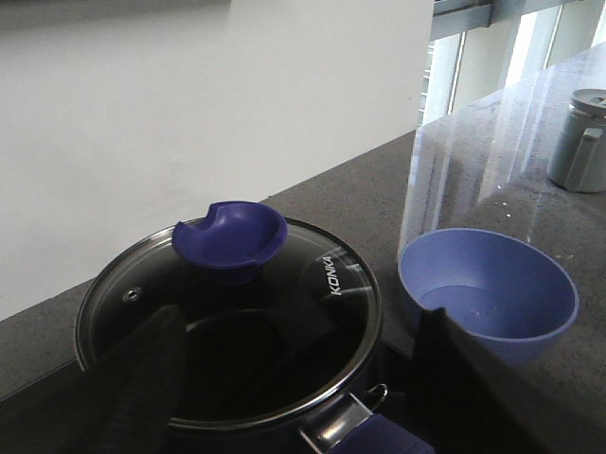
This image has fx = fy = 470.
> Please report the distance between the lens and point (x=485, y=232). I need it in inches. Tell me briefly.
Relative to the camera, point (x=485, y=232) sits at a depth of 17.9 in.
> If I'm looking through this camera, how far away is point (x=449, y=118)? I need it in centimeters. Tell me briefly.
From where the picture was taken, point (x=449, y=118) is about 88.5 cm away.
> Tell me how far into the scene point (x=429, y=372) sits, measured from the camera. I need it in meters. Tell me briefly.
Point (x=429, y=372) is at a depth of 0.103 m.
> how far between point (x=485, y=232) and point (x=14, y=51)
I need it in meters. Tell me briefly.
The segment joining point (x=485, y=232) and point (x=14, y=51) has a length of 0.436 m.
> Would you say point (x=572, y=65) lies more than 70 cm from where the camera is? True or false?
true
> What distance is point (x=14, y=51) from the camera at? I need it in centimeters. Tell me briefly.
Relative to the camera, point (x=14, y=51) sits at a depth of 36.8 cm.
